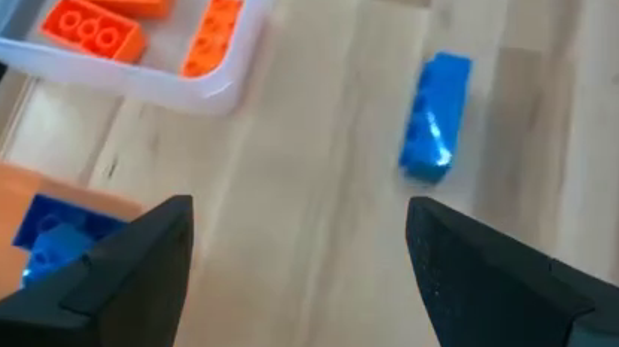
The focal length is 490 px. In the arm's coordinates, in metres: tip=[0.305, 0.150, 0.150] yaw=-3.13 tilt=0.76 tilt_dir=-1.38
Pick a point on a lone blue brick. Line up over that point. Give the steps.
Lone blue brick: pixel (436, 116)
Spot straight below the gripper: (336, 290)
Gap right in the image ~ 0.058 m
Gap up in the image ~ 0.083 m
Image right, in the arm's axes = (cos(yaw), sin(yaw)) = (cos(-3.13), sin(-3.13)) = (-1.000, -0.012)
Image up, in the arm's axes = (-sin(yaw), cos(yaw)) = (0.012, -1.000)
Move = gap right * image right + gap up * image up = 0.058 * (-1.000, -0.012) + 0.083 * (0.012, -1.000) = (-0.057, -0.084) m
Target = tip + move = (0.305, 0.150) + (-0.057, -0.084) = (0.248, 0.066) m
Length of the move = sqrt((-0.057)**2 + (-0.084)**2) = 0.102 m
Lined up already (within 0.02 m)? 0.102 >= 0.02, so no
